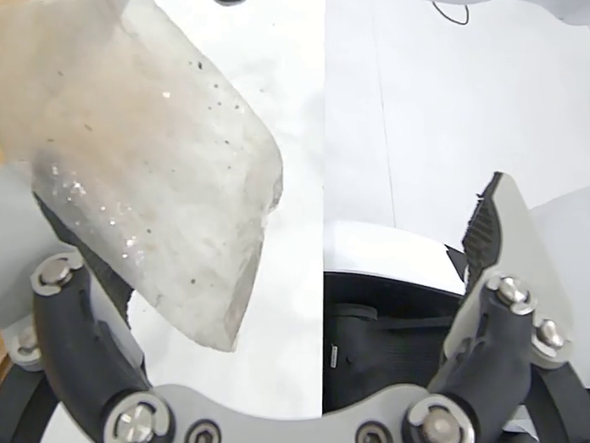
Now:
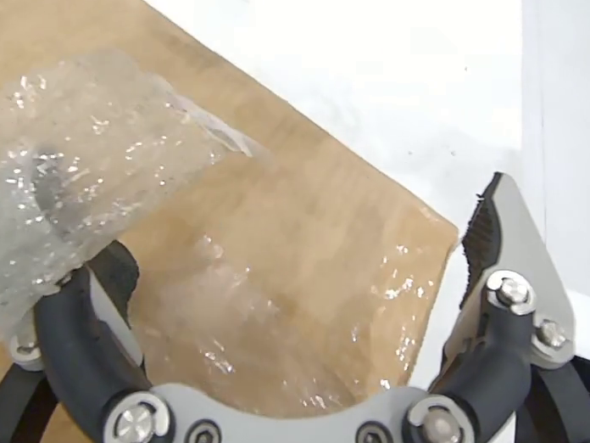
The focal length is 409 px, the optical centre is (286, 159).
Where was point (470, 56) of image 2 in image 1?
[278, 14]
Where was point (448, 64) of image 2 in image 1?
[257, 19]
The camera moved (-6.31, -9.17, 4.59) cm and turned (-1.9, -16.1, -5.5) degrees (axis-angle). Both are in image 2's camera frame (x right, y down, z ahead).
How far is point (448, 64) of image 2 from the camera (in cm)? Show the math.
In image 1: (257, 19)
Lens distortion: small
Without the rotation = (257, 19) rotated by (1.9, 16.1, 5.5) degrees = (388, 3)
Shift in y = 3 - 64 = -61 px
Pixels from centre = 3 - 159 = -156 px
Depth = (focal length * move down - pixels from centre * move ahead) / shift = (409 * (-9.17) - (-156) * 4.59) / (-61) = (-3750.53 - (-716.04)) / (-61) = -3034.49 / (-61) = 49.7 cm
